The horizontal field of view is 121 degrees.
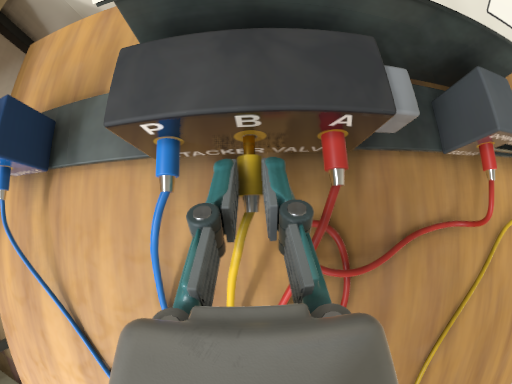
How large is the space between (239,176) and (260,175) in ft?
0.041

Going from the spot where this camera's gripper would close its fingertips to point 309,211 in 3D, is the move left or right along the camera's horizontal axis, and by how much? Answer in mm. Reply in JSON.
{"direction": "right", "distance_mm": 26}

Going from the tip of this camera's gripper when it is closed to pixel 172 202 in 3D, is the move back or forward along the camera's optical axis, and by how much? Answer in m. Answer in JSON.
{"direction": "forward", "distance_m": 0.062}

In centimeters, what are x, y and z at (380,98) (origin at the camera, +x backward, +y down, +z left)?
(-11.6, -5.2, -7.0)

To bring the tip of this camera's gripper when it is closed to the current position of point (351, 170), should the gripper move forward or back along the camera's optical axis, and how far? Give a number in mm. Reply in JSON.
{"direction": "forward", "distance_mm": 64}

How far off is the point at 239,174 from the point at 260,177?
0.013 m

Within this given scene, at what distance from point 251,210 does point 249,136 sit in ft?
0.152

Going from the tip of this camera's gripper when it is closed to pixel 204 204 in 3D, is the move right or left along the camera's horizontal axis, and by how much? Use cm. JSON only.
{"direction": "left", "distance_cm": 2.0}

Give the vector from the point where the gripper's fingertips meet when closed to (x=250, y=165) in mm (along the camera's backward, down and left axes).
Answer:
(-6, -14, 0)

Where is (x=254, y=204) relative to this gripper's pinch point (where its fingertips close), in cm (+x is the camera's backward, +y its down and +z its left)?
(-0.7, 0.9, -0.2)

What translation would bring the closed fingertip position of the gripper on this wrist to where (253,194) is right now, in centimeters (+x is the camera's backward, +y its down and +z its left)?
(-0.5, 0.3, -0.2)

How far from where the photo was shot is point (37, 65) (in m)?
0.227

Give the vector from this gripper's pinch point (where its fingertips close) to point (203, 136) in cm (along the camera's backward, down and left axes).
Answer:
(-1.2, -3.4, 3.0)

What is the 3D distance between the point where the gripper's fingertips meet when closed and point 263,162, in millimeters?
17

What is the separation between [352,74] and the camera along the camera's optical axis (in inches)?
4.65

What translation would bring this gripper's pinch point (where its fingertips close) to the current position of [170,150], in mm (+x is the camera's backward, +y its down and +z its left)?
(-10, -25, 51)

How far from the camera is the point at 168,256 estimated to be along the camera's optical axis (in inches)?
7.60

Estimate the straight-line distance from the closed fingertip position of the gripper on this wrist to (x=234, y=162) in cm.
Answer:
1.8

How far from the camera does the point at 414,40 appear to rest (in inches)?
5.92

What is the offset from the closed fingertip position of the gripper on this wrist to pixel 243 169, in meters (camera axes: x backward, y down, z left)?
(-0.007, -0.012, 0.004)
